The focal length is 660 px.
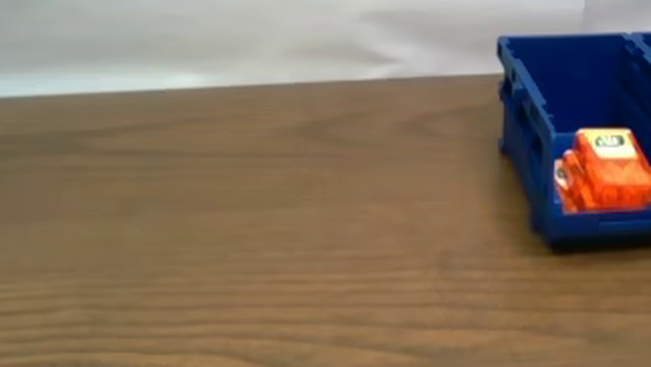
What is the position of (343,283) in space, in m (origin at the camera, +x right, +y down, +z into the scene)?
(0.012, 0.057, 0.374)

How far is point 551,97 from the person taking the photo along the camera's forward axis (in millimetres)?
468

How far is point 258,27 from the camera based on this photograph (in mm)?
580

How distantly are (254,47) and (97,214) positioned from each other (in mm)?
215

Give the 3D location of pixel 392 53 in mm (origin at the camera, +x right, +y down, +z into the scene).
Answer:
(62, -117, 587)

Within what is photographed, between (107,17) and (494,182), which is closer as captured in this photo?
(494,182)

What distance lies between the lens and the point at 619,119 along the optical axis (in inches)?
17.71

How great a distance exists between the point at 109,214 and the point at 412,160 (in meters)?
0.212

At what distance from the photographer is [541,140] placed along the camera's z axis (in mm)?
365

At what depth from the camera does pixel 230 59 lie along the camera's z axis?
0.597 meters

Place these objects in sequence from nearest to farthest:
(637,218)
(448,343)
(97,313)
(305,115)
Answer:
(448,343) → (637,218) → (97,313) → (305,115)

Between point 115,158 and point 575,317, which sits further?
point 115,158

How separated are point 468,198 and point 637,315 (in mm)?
139

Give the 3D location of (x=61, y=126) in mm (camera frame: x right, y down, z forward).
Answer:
(-215, -48, 571)

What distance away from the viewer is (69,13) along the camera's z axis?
0.582m

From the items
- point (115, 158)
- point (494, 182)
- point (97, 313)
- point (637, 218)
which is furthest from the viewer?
point (115, 158)

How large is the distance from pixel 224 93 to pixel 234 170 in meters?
0.139

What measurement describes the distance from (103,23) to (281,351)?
0.373 m

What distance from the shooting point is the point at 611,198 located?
36.2 centimetres

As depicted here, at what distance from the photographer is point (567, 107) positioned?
0.470 metres

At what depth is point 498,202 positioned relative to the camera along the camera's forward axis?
427 mm

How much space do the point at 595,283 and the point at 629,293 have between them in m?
0.019

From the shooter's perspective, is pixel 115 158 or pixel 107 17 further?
pixel 107 17
